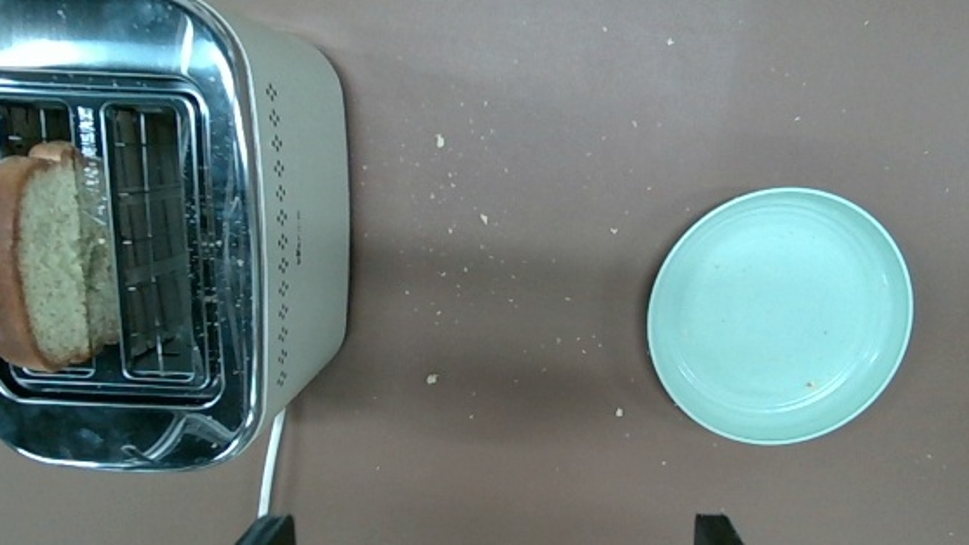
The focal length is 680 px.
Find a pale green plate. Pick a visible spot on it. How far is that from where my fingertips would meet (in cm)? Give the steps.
Where the fingertips would meet: at (497, 529), depth: about 16.4 cm
Pale green plate: at (780, 322), depth: about 52.0 cm
Forward = object depth - fingertip depth = 52.0 - 16.4 = 35.6 cm
Right of the fingertips: about 19.6 cm
Down from the fingertips: about -2.4 cm
Total distance = sqrt(forward^2 + right^2 + down^2) = sqrt(35.6^2 + 19.6^2 + (-2.4)^2) = 40.7 cm
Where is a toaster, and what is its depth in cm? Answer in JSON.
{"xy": [207, 114], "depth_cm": 31.8}
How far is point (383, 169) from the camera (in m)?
0.50
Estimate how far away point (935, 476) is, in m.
0.55
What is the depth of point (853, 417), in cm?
52.2
